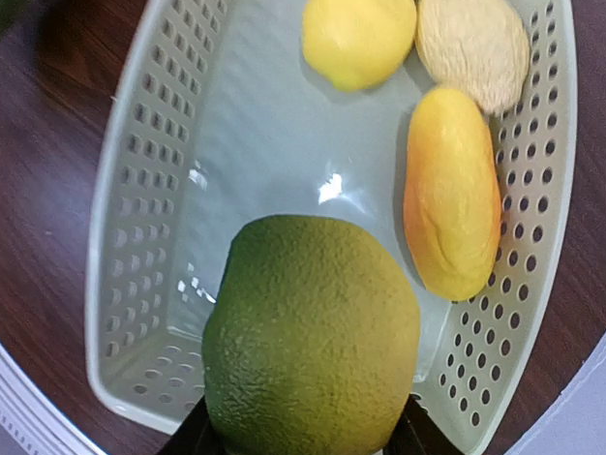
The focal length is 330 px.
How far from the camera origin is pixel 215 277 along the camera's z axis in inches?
7.96

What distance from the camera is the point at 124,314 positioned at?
154 millimetres

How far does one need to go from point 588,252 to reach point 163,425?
32.0 centimetres

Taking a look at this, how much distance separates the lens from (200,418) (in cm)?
6.3

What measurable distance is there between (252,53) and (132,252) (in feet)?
0.46

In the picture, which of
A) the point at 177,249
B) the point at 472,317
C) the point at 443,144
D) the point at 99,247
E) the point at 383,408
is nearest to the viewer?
the point at 383,408

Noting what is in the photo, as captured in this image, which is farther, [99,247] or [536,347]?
[536,347]

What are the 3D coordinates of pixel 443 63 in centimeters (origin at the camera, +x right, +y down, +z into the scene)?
(7.4, -8.7, 14.8)

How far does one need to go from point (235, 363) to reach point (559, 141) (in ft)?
0.53

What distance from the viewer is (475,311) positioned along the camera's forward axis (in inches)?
6.65

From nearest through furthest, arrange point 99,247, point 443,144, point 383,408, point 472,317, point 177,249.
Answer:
point 383,408 < point 99,247 < point 443,144 < point 472,317 < point 177,249

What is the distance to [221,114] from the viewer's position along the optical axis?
194mm

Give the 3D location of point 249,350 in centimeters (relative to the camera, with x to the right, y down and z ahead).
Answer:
(-1.1, 2.4, 6.1)

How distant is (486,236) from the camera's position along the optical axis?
0.14 metres

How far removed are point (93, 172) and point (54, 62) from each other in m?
0.11

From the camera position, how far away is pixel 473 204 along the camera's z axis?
140 mm

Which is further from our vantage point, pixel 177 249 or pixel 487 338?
pixel 177 249

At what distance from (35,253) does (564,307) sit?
43.7 centimetres

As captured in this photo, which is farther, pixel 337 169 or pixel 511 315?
pixel 337 169

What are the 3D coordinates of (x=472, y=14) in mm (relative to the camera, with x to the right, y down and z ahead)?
(84, -106, 124)

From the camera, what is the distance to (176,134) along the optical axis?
17.6cm

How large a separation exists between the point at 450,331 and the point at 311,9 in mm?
204

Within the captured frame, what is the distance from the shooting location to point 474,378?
15.3 cm
